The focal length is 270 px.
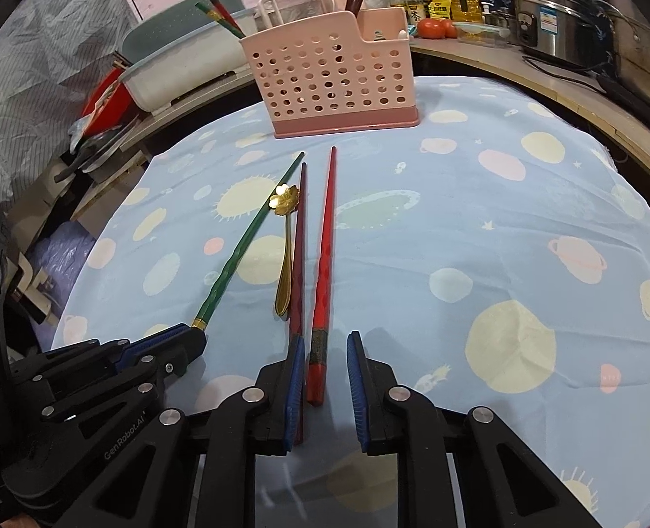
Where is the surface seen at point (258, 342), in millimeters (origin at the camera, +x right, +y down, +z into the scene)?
(-38, 45, 150)

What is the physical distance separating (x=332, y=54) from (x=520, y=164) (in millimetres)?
216

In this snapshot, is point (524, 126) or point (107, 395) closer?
point (107, 395)

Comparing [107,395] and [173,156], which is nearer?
[107,395]

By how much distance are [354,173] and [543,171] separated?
182 mm

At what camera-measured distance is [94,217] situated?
2.113ft

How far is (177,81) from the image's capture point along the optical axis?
53.5 cm

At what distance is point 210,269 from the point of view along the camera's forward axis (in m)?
0.20

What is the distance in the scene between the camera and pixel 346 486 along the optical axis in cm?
9.1

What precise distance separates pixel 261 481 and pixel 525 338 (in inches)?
5.92

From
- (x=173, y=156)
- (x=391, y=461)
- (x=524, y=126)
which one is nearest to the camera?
(x=391, y=461)

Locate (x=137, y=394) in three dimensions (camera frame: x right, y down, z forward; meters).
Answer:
(-0.070, 0.048, 0.076)

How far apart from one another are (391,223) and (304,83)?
0.20 m

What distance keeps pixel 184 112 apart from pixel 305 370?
65.0 centimetres

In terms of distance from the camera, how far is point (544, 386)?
0.09 metres

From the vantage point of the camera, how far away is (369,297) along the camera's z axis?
5.98 inches

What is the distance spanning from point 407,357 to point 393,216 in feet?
0.33

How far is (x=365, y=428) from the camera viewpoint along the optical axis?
0.219 ft

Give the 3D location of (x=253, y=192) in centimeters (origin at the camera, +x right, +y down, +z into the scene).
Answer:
(-6.9, -6.9, 25.4)

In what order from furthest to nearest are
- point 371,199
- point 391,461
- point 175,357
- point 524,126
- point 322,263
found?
1. point 524,126
2. point 371,199
3. point 322,263
4. point 175,357
5. point 391,461

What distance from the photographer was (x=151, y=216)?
0.29 m

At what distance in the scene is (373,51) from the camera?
217 millimetres

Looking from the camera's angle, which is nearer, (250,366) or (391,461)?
(391,461)
